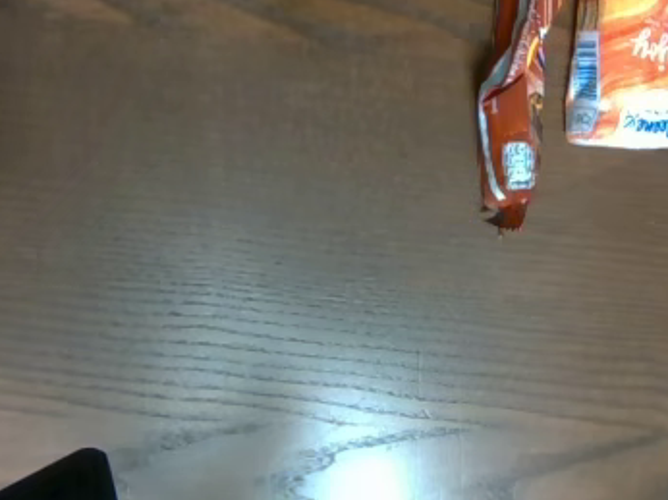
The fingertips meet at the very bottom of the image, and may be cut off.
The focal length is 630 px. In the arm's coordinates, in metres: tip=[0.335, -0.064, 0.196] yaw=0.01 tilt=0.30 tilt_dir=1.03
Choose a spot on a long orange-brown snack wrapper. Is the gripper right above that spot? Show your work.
Long orange-brown snack wrapper: at (512, 124)
Spot straight below the gripper: (339, 248)
Error right in the picture ≈ 0.068 m
Error up in the picture ≈ 0.057 m
Picture right, in the arm's axes = (cos(yaw), sin(yaw)) = (cos(0.01), sin(0.01)) = (1.000, 0.010)
Picture up, in the arm's axes = (-sin(yaw), cos(yaw)) = (-0.010, 1.000)
Move = error right × picture right + error up × picture up = 0.068 × (1.000, 0.010) + 0.057 × (-0.010, 1.000) = (0.067, 0.058) m
Goal = tip + move = (0.335, -0.064) + (0.067, 0.058) = (0.402, -0.006) m
Distance to move = √(0.067² + 0.058²) = 0.089 m
Lined up (within 0.02 m)? 0.089 ≥ 0.02, so no
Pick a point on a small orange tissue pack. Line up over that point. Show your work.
Small orange tissue pack: at (645, 10)
Spot straight below the gripper: (339, 248)
Error right in the picture ≈ 0.124 m
Error up in the picture ≈ 0.105 m
Picture right, in the arm's axes = (cos(yaw), sin(yaw)) = (cos(0.01), sin(0.01)) = (1.000, 0.010)
Picture up, in the arm's axes = (-sin(yaw), cos(yaw)) = (-0.010, 1.000)
Move = error right × picture right + error up × picture up = 0.124 × (1.000, 0.010) + 0.105 × (-0.010, 1.000) = (0.123, 0.106) m
Goal = tip + move = (0.335, -0.064) + (0.123, 0.106) = (0.458, 0.042) m
Distance to move = √(0.123² + 0.106²) = 0.162 m
Lined up to begin with (within 0.02 m)? 0.162 ≥ 0.02, so no
